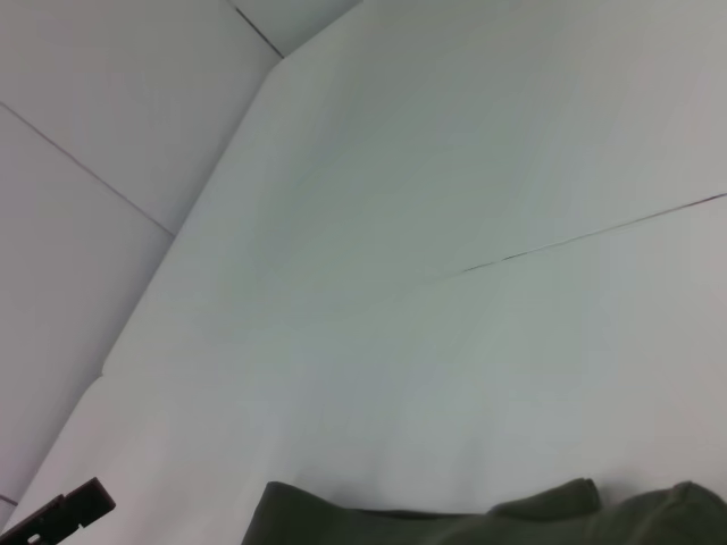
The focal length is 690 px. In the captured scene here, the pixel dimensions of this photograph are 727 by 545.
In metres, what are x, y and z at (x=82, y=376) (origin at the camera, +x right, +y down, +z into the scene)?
(-0.349, 0.122, 0.842)

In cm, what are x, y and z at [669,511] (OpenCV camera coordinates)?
(10.6, 8.4, 24.6)

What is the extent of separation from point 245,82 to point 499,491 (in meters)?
0.921

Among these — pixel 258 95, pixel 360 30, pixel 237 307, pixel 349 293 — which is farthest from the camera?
pixel 258 95

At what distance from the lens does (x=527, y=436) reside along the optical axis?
0.325m

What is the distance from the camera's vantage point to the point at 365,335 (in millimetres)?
473

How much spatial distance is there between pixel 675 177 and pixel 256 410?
324 mm

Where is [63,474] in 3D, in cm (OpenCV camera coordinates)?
(-31.2, 20.2, 70.7)

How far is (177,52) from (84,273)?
1.191 feet

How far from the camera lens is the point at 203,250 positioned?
0.832 metres

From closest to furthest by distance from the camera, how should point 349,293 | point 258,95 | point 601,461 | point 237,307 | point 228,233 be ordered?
point 601,461
point 349,293
point 237,307
point 228,233
point 258,95

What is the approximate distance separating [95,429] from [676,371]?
1.976ft

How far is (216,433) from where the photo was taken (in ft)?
1.756

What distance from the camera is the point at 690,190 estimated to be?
0.351 metres

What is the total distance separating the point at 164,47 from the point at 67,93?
0.570ft

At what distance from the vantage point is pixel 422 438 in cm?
37.3

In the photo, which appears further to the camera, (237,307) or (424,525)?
(237,307)

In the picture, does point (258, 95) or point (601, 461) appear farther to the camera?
point (258, 95)

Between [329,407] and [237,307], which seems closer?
[329,407]

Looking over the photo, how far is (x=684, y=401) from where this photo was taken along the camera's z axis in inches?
11.14

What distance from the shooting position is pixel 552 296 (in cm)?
37.1

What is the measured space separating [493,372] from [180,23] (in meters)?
0.856

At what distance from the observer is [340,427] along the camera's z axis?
42.8 centimetres
